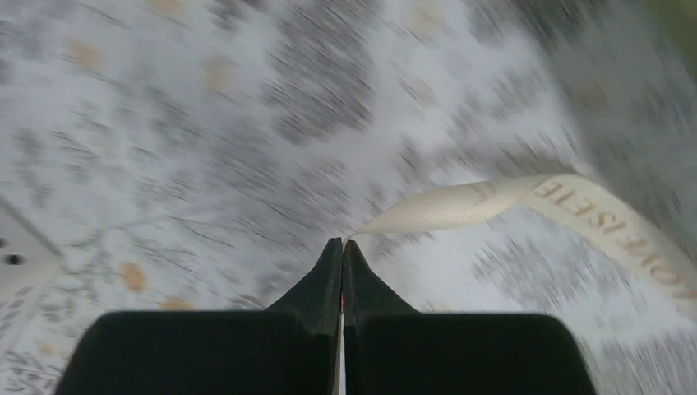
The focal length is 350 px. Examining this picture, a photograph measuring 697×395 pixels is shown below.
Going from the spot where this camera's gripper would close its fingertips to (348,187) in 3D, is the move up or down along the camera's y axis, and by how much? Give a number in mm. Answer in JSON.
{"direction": "up", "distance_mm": 26}

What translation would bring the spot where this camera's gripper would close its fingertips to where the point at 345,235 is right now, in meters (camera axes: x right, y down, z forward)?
(0.000, -0.001, 0.030)

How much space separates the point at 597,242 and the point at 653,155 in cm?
4.1

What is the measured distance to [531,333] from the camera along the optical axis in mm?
33

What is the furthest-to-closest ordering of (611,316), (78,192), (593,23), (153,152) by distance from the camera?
(78,192), (153,152), (611,316), (593,23)

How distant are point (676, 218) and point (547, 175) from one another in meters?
0.052

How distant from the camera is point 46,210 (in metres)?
0.223

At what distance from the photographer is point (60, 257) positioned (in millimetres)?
234

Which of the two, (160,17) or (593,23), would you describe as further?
(160,17)

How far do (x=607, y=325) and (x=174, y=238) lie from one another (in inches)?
9.04

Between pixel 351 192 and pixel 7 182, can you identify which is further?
pixel 7 182

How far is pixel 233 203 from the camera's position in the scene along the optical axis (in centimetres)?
18.8

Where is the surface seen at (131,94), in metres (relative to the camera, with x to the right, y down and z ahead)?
(-0.113, -0.055, 0.181)

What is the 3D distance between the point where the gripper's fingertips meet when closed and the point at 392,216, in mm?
32

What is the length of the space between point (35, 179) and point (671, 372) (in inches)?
14.17

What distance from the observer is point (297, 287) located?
93 mm

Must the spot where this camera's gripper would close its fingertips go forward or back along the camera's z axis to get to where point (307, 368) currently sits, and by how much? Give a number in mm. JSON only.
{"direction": "back", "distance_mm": 101}

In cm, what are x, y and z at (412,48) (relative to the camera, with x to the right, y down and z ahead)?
(2.5, -6.2, 14.3)

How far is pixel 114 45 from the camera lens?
174 mm

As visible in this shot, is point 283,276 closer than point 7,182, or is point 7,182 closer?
point 283,276

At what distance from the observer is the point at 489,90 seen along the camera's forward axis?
142mm

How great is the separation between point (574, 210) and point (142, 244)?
0.232 metres

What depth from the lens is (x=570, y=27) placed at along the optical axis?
0.421 ft

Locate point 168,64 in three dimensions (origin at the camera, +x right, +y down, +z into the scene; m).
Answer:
(-0.089, -0.067, 0.170)

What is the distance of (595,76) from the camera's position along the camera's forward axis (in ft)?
0.432

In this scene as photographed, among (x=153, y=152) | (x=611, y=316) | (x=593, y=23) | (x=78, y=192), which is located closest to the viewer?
(x=593, y=23)

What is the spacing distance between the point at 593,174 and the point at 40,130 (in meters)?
0.287
